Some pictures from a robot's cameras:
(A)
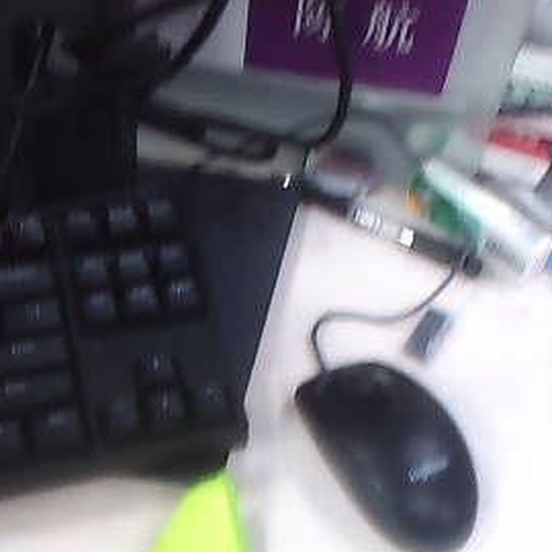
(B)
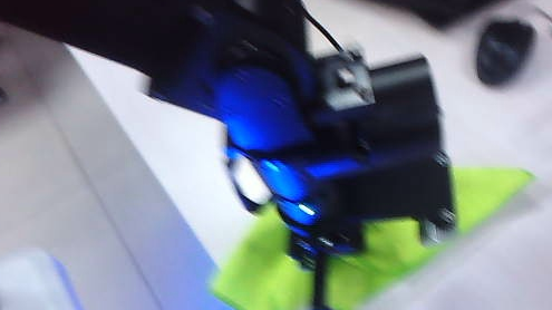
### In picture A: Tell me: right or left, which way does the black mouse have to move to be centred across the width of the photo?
left

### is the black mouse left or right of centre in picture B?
right

